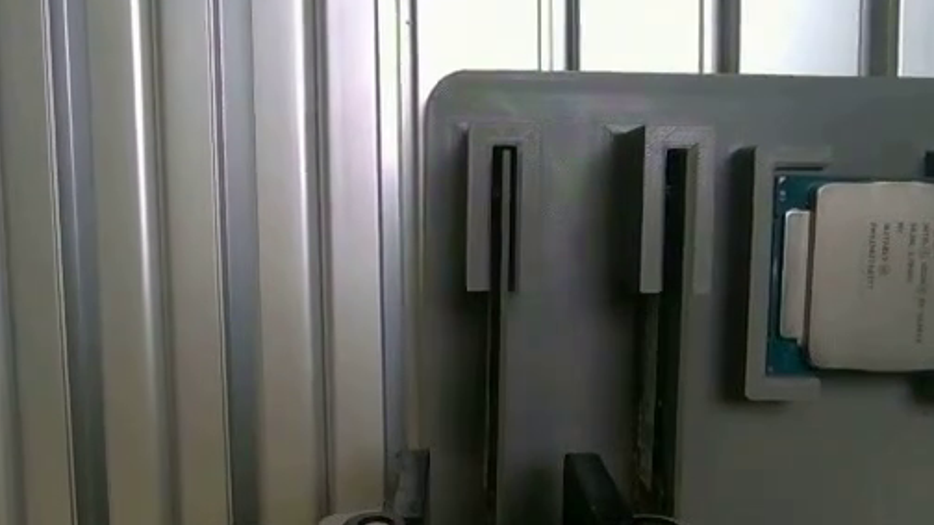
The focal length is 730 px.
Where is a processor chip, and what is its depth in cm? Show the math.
Pixel: (896, 243)
Edges: (889, 369), (899, 182)
Span in the image = √((899 − 889)² + (369 − 182)²) = 187 px
Physical span ≈ 4.2 cm
Depth = focal length × physical span ÷ span in the image = 730 × 4.2 ÷ 187 = 16.4 cm
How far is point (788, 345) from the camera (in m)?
0.165
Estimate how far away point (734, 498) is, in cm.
17.8
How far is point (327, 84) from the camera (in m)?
0.179
